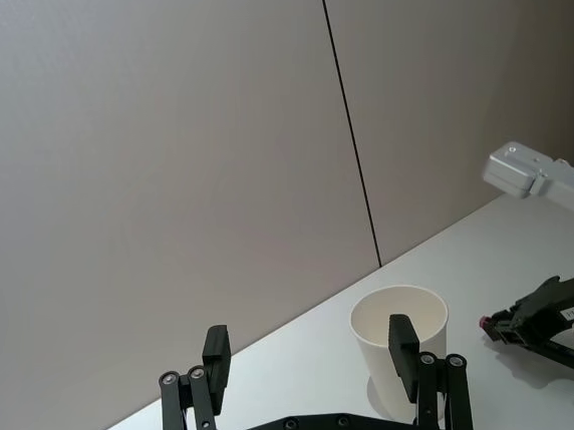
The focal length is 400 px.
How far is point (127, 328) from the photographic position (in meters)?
0.47

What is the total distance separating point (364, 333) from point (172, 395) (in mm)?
265

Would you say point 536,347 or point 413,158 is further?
point 413,158

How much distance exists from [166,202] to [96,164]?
3.32 inches

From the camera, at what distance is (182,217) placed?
474 millimetres

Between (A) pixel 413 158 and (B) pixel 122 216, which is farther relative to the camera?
(A) pixel 413 158

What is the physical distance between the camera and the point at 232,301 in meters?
0.53

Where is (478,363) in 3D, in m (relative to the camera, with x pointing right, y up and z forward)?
(0.205, -0.159, 0.423)

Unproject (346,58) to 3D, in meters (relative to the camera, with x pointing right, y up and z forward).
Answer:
(0.082, 0.215, 0.535)

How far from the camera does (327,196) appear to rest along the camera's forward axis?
571 millimetres

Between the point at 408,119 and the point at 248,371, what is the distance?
43.4 cm

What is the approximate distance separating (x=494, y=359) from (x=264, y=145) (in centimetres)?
36.0

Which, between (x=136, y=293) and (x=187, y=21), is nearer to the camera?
(x=187, y=21)

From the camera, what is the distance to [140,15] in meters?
0.41

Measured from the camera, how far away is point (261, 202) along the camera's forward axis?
1.710ft

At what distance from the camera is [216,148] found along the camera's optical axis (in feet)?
1.56

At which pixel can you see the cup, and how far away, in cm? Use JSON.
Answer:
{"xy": [376, 321], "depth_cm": 39.8}

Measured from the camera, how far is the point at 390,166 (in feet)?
2.02
